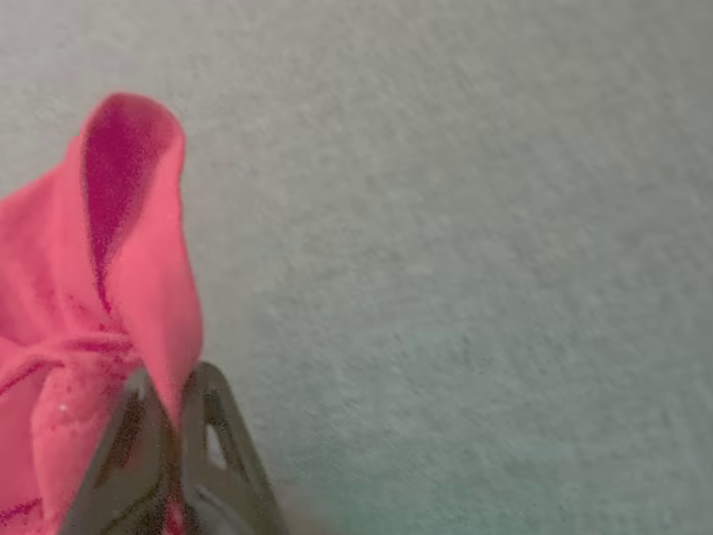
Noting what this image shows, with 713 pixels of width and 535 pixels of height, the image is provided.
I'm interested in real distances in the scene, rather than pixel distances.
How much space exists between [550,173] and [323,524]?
10.7 centimetres

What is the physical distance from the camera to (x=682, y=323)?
173 mm

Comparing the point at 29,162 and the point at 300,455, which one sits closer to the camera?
the point at 300,455

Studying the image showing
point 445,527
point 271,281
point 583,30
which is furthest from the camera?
point 583,30

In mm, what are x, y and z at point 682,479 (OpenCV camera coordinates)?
(67, 45, 159)

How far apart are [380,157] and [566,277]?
59mm

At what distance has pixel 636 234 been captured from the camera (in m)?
0.18

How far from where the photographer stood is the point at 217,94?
223 millimetres

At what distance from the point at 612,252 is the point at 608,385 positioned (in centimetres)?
3.3

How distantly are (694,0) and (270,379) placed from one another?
0.502ft

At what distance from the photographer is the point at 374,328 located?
0.589 ft

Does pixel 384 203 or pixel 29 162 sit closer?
pixel 384 203

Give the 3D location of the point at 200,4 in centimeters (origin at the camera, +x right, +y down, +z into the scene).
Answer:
(-5.6, -9.6, 24.7)

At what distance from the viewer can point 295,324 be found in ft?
0.60

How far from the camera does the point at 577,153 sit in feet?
0.64

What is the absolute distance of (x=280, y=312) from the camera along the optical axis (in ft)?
0.60

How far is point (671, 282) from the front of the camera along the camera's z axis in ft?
0.58

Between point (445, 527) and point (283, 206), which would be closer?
point (445, 527)

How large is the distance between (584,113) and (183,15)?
138 millimetres

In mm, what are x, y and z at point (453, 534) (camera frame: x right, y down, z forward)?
(22, 60, 157)

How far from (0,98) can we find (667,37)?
0.22 meters

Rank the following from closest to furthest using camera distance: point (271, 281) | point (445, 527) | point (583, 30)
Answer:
point (445, 527)
point (271, 281)
point (583, 30)

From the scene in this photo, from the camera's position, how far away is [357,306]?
0.18 metres
